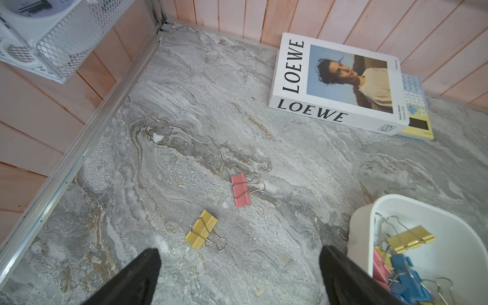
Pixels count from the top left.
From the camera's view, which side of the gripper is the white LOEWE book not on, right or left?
left
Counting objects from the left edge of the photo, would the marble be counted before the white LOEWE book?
yes
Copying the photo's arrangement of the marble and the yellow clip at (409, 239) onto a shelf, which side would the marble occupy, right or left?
left
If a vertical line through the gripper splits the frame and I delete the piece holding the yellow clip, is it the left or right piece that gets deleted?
right
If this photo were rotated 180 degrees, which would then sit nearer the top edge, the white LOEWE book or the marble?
the marble
